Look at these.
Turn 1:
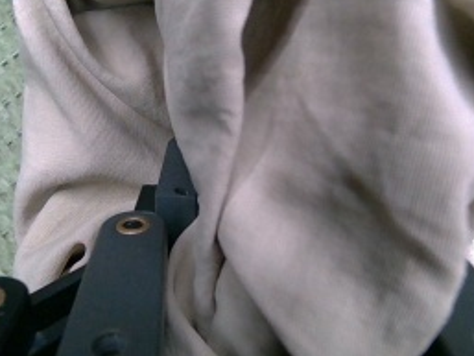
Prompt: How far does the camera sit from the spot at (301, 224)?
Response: 6.4 centimeters

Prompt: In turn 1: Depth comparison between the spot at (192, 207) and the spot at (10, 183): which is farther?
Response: the spot at (10, 183)

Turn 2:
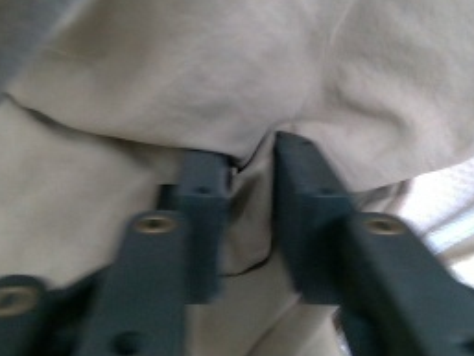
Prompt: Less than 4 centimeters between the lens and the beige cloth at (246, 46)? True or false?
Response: false

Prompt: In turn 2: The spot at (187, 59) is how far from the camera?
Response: 9.1 centimeters

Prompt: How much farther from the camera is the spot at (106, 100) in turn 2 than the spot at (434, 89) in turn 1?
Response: 4.4 centimeters

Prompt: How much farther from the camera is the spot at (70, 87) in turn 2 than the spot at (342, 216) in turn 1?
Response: 3.9 centimeters

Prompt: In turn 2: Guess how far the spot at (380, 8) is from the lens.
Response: 10.1 centimeters

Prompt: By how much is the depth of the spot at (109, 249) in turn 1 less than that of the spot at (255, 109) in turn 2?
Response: 2.6 centimeters

